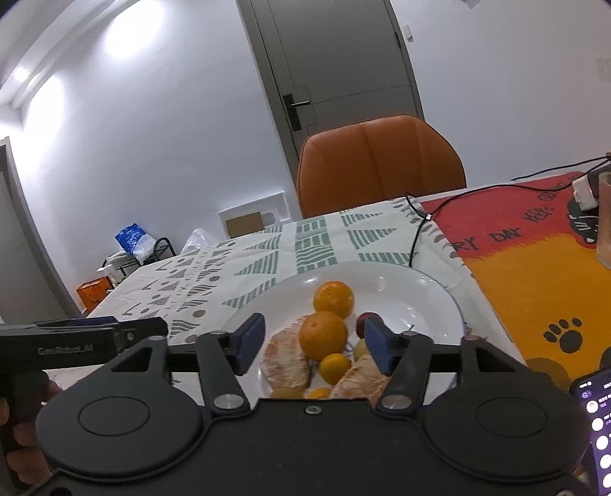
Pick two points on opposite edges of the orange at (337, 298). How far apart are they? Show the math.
True size ≈ 3.8 cm
Opposite edges: (315, 292), (353, 303)
Size in the image = sqrt((353 - 315)^2 + (303 - 292)^2) = 40 px
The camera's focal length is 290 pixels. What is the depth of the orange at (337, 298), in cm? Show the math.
Distance = focal length * true size / size in the image = 290 * 3.8 / 40 = 27.6 cm
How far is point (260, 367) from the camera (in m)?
0.238
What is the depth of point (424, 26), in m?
1.008
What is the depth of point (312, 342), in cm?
21.8
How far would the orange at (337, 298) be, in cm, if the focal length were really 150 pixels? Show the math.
Distance = focal length * true size / size in the image = 150 * 3.8 / 40 = 14.2 cm
